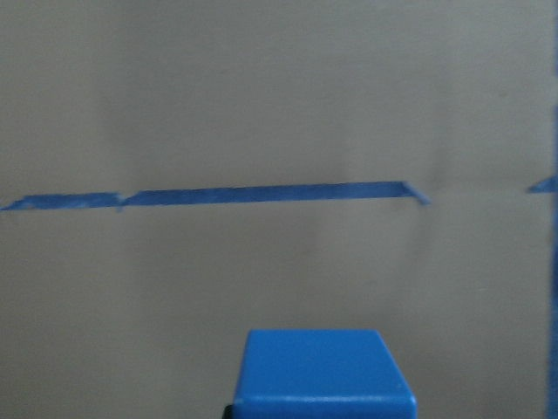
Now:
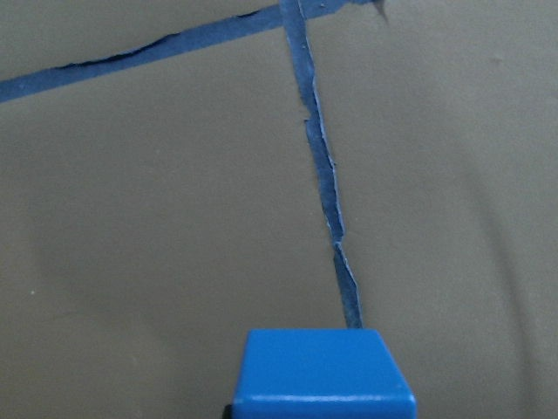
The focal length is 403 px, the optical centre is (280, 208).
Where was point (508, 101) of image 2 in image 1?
[67, 288]
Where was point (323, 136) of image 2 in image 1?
out of view
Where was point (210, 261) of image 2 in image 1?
out of view
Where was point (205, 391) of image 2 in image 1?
out of view
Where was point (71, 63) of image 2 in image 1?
out of view
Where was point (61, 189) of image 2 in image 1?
out of view
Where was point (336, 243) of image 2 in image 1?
out of view
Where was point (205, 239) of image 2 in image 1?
out of view
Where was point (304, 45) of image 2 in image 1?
out of view
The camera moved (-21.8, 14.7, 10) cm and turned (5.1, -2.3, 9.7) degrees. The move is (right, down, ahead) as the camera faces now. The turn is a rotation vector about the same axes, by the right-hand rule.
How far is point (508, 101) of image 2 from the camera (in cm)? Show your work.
In image 1: (67, 288)
Lens distortion: small
With the camera's turn undone = (67, 288) rotated by (-5.1, 2.3, -9.7) degrees = (102, 358)
Shift in x = 102 - 508 = -406 px
Pixels from centre = 102 - 280 = -178 px
Depth = (focal length · move right - pixels from centre · move ahead) / shift = (403 · (-21.8) - (-178) · 10) / (-406) = (-8785.4 - (-1780)) / (-406) = -7005.4 / (-406) = 17.3 cm
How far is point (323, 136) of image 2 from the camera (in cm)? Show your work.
In image 1: out of view, so can't triangulate
Estimated depth ≈ 18.0 cm
